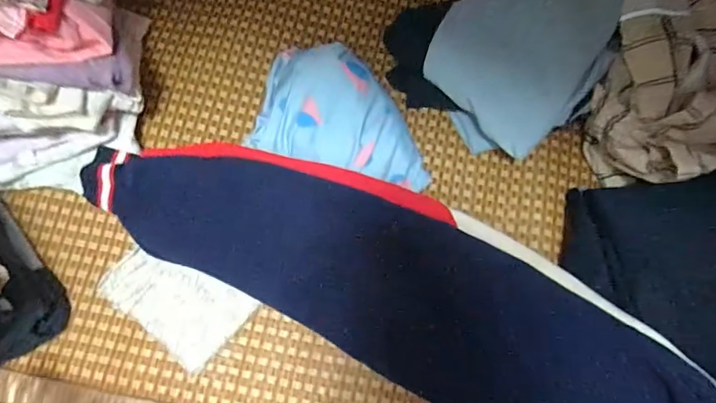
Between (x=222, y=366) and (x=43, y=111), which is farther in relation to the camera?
(x=222, y=366)

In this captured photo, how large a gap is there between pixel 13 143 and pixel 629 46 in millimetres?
771

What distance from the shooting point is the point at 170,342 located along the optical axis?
0.518 m

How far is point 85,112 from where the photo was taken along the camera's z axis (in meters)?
0.494

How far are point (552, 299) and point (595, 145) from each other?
0.719 ft

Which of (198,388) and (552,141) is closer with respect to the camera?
(198,388)

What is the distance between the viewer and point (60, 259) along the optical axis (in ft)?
1.837

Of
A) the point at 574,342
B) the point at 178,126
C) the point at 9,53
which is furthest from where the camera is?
the point at 178,126

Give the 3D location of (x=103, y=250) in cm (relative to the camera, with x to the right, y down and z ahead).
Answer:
(-31.7, 6.1, 56.3)

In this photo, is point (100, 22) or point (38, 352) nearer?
point (100, 22)

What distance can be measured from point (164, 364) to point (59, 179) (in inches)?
10.43

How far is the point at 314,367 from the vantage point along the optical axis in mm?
534

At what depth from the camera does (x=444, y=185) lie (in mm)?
589

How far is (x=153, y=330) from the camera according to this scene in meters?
0.517

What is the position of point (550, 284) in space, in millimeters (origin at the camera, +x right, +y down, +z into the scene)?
(216, 93, 498)

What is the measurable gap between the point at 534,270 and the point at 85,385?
53.1 centimetres

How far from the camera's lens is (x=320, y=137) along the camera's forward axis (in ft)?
1.793

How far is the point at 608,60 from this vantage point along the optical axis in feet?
1.823

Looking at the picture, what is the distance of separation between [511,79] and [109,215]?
0.532 meters

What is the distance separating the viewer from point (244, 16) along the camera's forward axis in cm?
63.4

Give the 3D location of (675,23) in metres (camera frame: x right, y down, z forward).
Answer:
(0.380, -0.213, 0.524)

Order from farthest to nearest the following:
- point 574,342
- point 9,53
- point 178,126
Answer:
point 178,126 → point 574,342 → point 9,53

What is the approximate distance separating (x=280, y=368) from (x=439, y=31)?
46.3 cm
